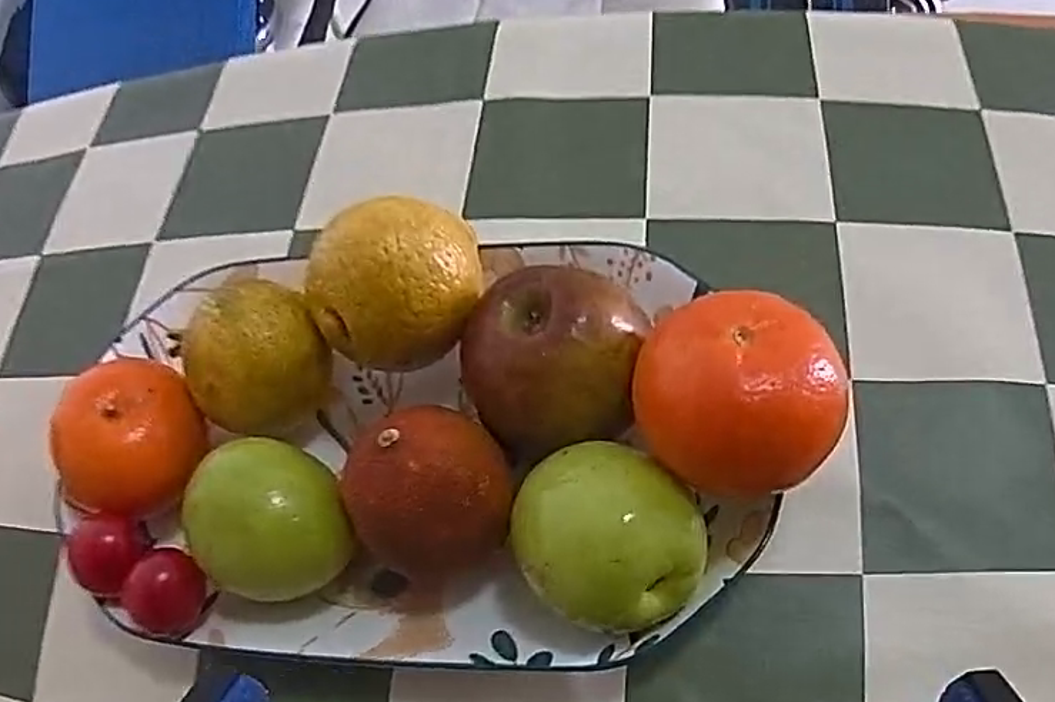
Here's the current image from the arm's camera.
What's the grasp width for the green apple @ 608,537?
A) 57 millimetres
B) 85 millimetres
A) 57 millimetres
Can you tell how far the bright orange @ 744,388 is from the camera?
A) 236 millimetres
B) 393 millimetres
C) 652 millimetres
A) 236 millimetres
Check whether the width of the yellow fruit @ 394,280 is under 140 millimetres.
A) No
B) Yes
B) Yes
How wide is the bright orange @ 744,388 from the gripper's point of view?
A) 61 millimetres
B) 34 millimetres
A) 61 millimetres
